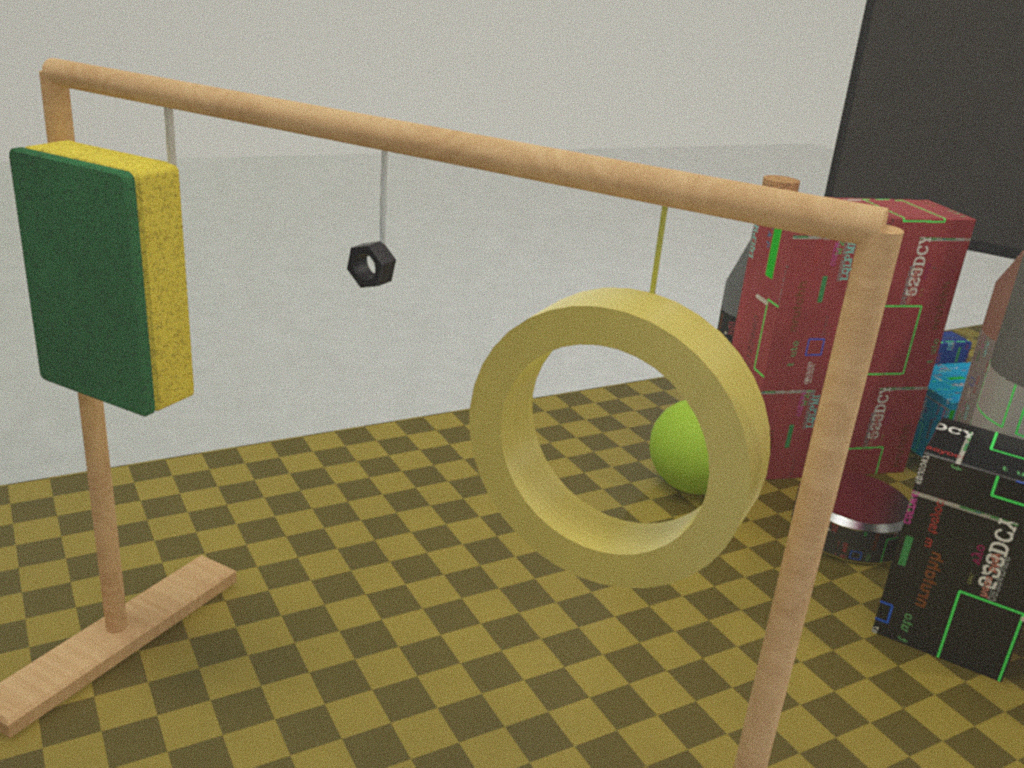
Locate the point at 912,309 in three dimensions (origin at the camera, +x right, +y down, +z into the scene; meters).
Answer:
(0.318, -0.059, 0.754)

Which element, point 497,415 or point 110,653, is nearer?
point 497,415

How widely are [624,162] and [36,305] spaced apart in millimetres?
288

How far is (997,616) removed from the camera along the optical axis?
57.1cm

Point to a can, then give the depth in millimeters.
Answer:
(864, 520), 678 millimeters

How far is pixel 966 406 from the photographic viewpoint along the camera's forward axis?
73.6 cm

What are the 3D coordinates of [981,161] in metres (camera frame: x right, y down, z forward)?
(0.466, -0.221, 0.944)

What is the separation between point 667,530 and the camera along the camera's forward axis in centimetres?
33.4

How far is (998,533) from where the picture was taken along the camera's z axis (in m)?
0.56

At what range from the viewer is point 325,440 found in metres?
0.80

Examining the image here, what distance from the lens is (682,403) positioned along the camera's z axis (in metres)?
0.75

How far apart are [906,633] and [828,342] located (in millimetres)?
240

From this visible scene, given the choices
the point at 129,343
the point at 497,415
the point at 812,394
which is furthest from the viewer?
the point at 812,394

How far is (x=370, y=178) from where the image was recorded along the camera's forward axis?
15.293 ft

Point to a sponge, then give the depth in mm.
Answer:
(105,272), 405 mm

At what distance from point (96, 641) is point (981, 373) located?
636mm

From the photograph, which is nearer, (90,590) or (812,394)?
(90,590)

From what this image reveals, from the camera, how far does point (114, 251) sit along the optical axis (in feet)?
1.30

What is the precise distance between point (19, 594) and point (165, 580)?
89mm
